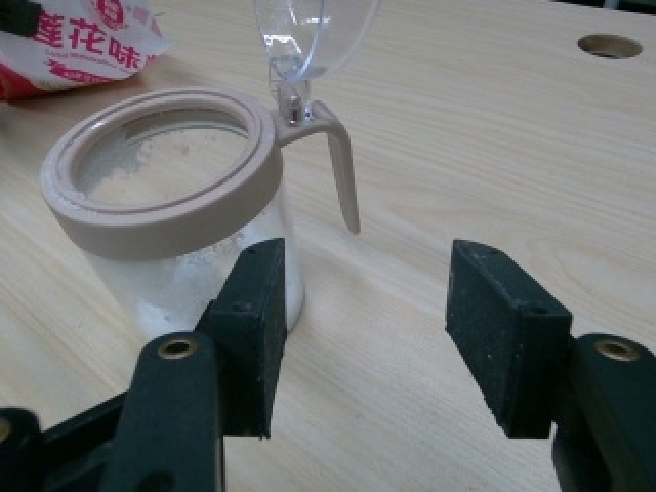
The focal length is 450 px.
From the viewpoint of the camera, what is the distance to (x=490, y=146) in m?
0.29

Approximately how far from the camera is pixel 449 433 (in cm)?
16.9

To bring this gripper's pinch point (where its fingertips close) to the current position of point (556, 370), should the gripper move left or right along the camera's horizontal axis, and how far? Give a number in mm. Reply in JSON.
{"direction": "right", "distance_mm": 28}

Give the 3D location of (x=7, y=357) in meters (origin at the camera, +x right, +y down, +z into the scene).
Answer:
(-0.150, 0.052, 0.207)

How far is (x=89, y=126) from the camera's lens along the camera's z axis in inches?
6.45

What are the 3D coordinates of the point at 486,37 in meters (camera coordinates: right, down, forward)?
(0.144, -0.189, 0.402)

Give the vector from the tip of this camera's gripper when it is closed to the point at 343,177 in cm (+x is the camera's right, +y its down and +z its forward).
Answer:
(-0.3, -3.5, 7.4)

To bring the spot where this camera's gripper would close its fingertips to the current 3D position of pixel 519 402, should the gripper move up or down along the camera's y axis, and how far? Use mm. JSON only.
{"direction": "down", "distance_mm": 20}

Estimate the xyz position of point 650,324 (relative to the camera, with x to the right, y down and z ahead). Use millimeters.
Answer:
(142, 35, 194)

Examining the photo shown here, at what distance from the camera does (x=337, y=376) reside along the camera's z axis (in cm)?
18.9

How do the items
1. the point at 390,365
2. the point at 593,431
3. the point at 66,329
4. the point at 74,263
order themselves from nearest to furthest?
1. the point at 593,431
2. the point at 390,365
3. the point at 66,329
4. the point at 74,263

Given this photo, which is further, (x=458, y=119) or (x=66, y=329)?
(x=458, y=119)

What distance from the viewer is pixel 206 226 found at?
0.13m

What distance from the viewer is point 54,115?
360 millimetres

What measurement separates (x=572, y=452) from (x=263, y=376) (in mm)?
49

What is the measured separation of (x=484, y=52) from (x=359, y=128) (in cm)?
15.6

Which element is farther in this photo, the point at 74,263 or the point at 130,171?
the point at 74,263

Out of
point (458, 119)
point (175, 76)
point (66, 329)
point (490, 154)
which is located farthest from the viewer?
point (175, 76)

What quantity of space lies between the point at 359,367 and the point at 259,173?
0.317 feet

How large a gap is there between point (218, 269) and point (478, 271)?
9.1cm

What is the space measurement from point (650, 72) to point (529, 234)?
22.0 cm

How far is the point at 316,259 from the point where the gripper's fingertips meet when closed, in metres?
0.12

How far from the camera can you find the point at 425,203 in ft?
0.84

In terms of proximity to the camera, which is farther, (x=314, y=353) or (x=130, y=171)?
(x=314, y=353)

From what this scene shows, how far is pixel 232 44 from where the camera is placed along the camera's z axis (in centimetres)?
43.0

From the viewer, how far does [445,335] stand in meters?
0.20

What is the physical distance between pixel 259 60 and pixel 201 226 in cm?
31.4
